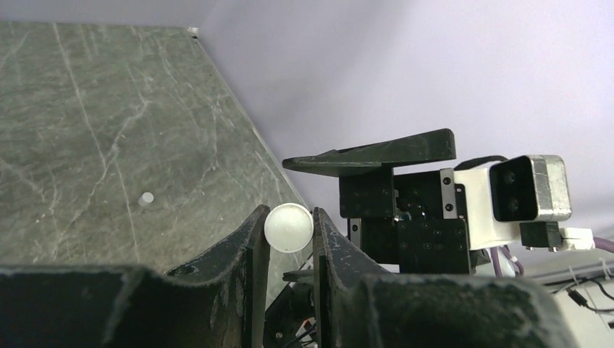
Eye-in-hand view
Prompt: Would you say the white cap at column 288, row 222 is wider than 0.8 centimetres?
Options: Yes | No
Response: Yes

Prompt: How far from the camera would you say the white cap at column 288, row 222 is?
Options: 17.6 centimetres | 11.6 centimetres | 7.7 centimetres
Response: 11.6 centimetres

